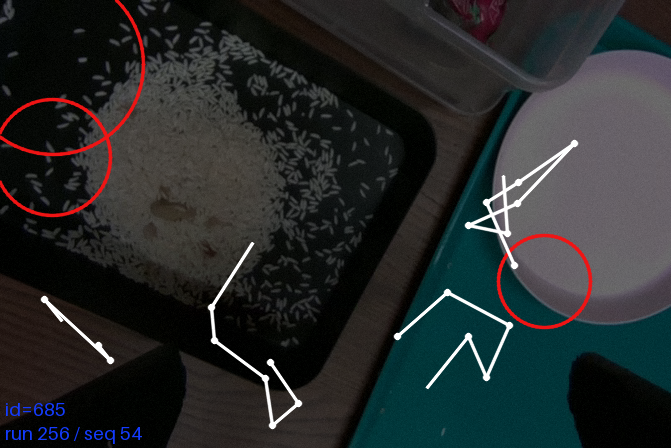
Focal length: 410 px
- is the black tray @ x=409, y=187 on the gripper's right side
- yep
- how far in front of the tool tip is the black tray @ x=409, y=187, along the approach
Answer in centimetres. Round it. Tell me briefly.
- 18cm ahead.
